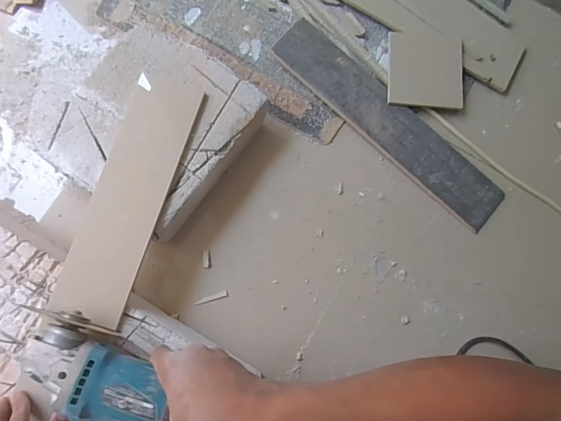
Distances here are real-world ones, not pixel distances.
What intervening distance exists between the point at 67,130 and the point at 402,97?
435 millimetres

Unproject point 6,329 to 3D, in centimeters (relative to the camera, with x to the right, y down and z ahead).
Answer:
(-30.4, 13.2, 42.3)

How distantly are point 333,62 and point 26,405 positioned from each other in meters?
0.546

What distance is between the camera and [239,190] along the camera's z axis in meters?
0.532

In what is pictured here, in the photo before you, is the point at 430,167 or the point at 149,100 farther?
the point at 430,167

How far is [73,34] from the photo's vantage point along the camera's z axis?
546 mm

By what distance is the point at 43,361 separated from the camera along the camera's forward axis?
353 mm

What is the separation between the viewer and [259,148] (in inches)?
21.09

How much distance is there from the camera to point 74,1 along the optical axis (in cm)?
54.7

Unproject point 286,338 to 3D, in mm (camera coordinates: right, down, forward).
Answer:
(8, 172, 512)

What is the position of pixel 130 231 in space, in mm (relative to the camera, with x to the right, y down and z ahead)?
(-173, 24, 439)

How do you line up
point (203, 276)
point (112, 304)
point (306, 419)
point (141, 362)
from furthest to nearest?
point (203, 276), point (112, 304), point (141, 362), point (306, 419)

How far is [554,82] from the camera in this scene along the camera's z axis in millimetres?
556

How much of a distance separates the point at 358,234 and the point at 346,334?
0.446 ft

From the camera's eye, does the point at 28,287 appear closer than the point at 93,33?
Yes

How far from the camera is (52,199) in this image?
0.514 m

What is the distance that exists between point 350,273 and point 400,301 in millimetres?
78

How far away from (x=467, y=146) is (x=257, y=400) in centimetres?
44.7

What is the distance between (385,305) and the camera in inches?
20.46

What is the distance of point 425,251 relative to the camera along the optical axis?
0.532 meters

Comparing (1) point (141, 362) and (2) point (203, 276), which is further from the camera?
(2) point (203, 276)

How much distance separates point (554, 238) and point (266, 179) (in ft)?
1.317

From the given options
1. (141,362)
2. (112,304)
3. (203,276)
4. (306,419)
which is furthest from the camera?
(203,276)
